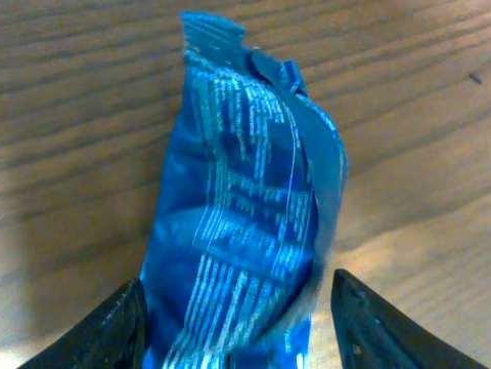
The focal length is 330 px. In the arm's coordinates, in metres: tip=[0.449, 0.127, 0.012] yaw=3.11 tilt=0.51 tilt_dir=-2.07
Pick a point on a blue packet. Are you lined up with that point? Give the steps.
Blue packet: at (255, 169)
Where the gripper would land: (229, 305)
Error right in the picture ~ 0.004 m
Error up in the picture ~ 0.038 m
Picture right, in the arm's axes = (cos(yaw), sin(yaw)) = (cos(3.11), sin(3.11)) = (-1.000, 0.032)
Picture up, in the arm's axes = (-sin(yaw), cos(yaw)) = (-0.032, -1.000)
Move = error right * picture right + error up * picture up = 0.004 * (-1.000, 0.032) + 0.038 * (-0.032, -1.000) = (-0.005, -0.038) m
Goal = tip + move = (0.449, 0.127) + (-0.005, -0.038) = (0.444, 0.089) m
Distance to move = sqrt((-0.005)**2 + (-0.038)**2) = 0.038 m
Lined up (within 0.02 m)? 0.038 >= 0.02, so no
